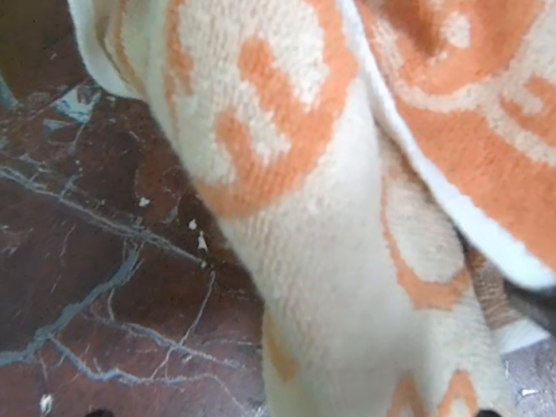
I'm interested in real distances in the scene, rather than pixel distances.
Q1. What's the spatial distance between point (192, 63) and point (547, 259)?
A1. roughly 7.8 cm

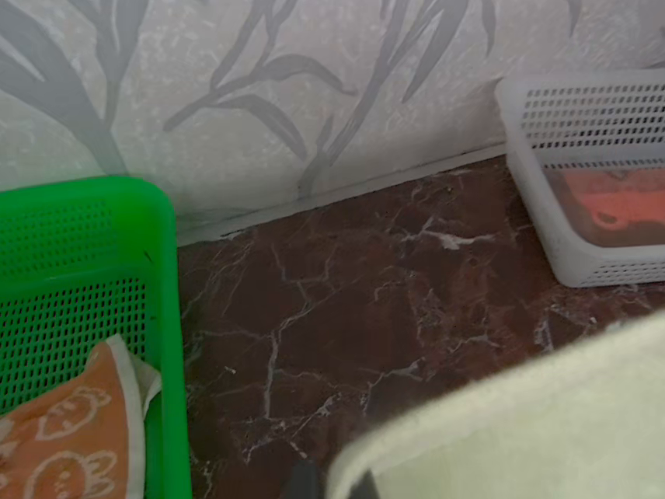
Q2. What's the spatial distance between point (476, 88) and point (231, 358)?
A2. roughly 42.7 cm

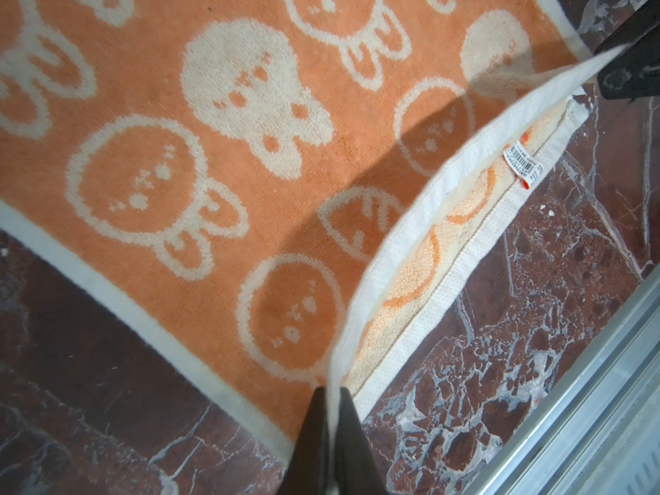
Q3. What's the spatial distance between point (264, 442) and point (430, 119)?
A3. roughly 17.4 cm

